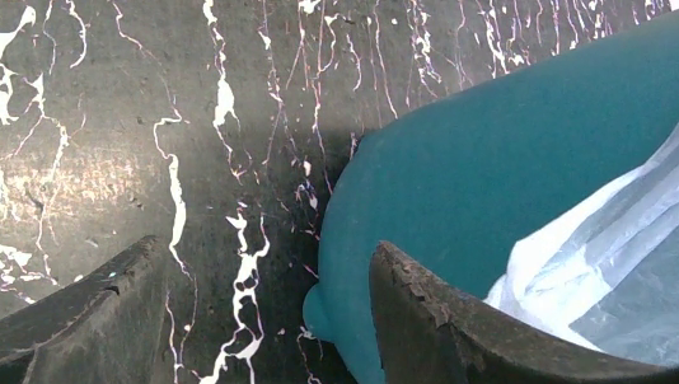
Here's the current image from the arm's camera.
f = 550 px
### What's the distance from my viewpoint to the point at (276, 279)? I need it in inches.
approximately 12.7 in

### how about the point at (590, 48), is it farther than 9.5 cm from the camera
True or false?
true

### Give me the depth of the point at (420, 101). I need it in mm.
approximately 428 mm

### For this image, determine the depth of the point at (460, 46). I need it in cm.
approximately 47.2 cm

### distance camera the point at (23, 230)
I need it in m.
approximately 0.235 m

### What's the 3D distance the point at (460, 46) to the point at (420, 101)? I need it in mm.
approximately 79 mm

